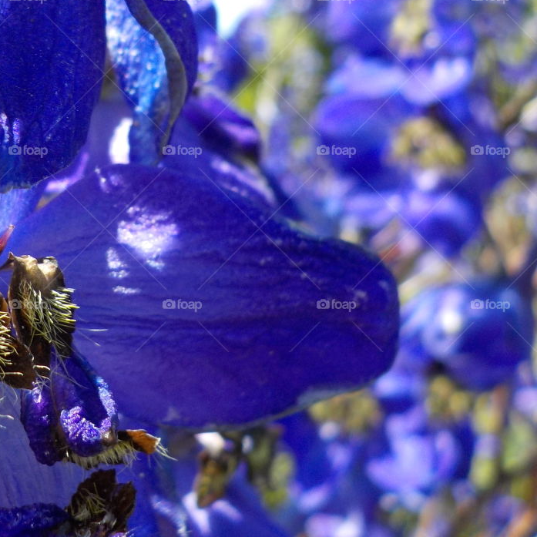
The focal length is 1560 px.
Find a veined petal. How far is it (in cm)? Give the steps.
Pixel: (212, 298)
Opposite edges: (19, 229), (389, 363)
Size in pixels = sqrt((389 - 19)^2 + (363 - 229)^2) = 394 px
Physical size ≈ 2.2 cm
Distance from the camera = focal length * physical size / size in pixels = 1560 * 2.2 / 394 = 8.7 cm
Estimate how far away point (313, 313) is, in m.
0.09
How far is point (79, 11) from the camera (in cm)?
8.0
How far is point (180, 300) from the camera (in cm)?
8.6
